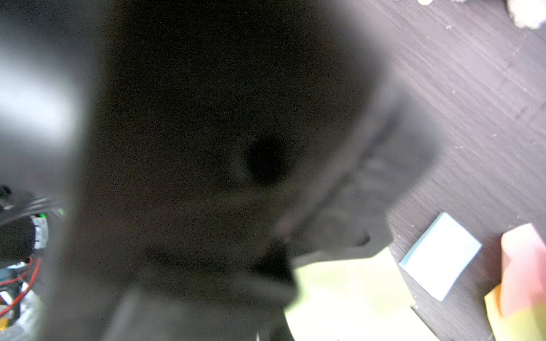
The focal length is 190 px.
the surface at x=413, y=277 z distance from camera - 21.9 cm
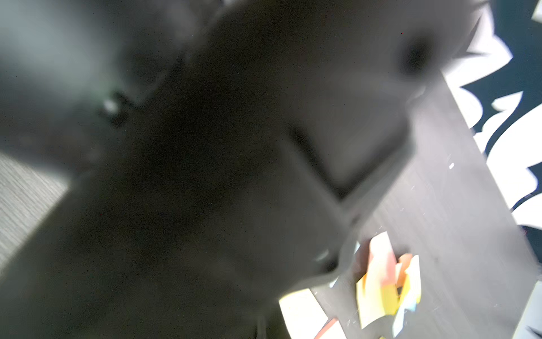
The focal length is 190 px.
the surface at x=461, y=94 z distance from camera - 41.0 cm
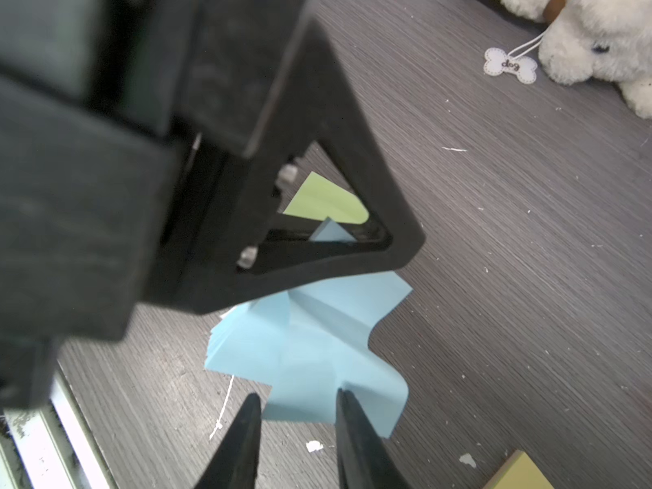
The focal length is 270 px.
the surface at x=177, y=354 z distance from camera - 19.9 cm
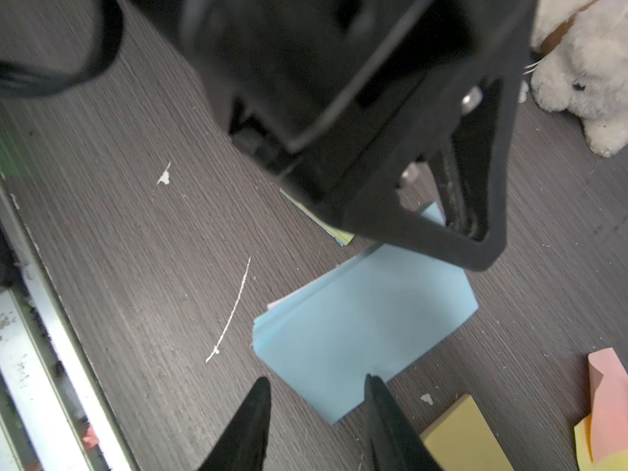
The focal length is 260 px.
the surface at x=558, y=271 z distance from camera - 26.2 cm
